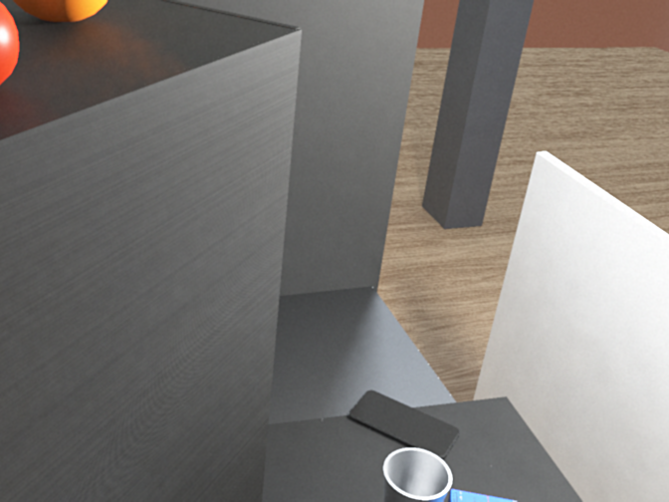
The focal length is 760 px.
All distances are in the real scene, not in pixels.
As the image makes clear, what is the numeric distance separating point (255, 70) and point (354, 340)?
73.7 centimetres

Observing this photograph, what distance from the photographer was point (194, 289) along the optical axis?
0.587 meters

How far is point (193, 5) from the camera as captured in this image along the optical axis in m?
0.653

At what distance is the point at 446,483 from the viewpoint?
2.912ft

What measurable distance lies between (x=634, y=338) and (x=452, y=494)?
44.7 cm

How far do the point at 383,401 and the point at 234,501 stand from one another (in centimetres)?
35.3

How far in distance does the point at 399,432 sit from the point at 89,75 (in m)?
0.732

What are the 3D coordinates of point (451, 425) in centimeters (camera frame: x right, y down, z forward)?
(16.4, 24.6, 107.8)

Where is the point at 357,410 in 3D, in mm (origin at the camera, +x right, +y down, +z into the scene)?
(33, 228, 1083)

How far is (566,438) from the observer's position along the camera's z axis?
1.386 m

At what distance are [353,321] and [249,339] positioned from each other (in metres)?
0.592

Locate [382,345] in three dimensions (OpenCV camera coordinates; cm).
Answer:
(7.8, 15.3, 124.1)

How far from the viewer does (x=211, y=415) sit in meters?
0.687

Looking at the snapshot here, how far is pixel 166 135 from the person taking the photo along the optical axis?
1.613 feet

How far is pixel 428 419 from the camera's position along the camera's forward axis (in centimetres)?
108.4

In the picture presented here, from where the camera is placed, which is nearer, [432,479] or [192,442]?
[192,442]

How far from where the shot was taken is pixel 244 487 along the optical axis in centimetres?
82.0

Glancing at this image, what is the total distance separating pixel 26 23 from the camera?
1.819 feet

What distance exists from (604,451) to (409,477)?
20.29 inches
